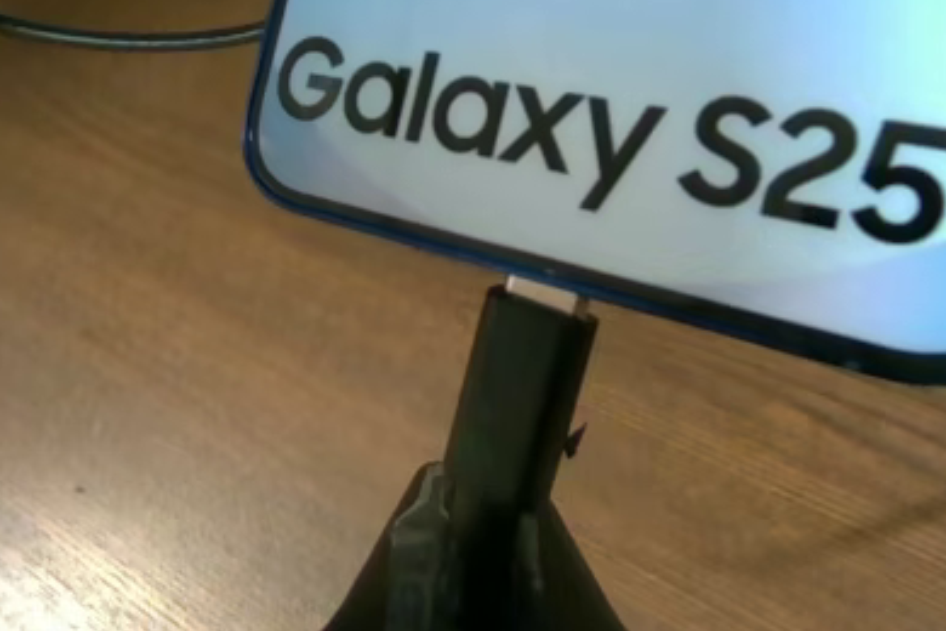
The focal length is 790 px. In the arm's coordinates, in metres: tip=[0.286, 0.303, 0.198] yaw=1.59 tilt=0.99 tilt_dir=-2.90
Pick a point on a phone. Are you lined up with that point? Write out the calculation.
Phone: at (709, 35)
Going straight down, the gripper lands at: (686, 609)
Offset right in the image ≈ 0.034 m
Offset up in the image ≈ 0.028 m
Image right, in the arm's axes = (cos(yaw), sin(yaw)) = (cos(1.59), sin(1.59)) = (-0.019, 1.000)
Image up, in the arm's axes = (-sin(yaw), cos(yaw)) = (-1.000, -0.019)
Move = offset right × image right + offset up × image up = 0.034 × (-0.019, 1.000) + 0.028 × (-1.000, -0.019) = (-0.029, 0.033) m
Goal = tip + move = (0.286, 0.303) + (-0.029, 0.033) = (0.257, 0.336) m
Length of the move = √((-0.029)² + 0.033²) = 0.044 m
Lined up (within 0.02 m)? 0.044 ≥ 0.02, so no
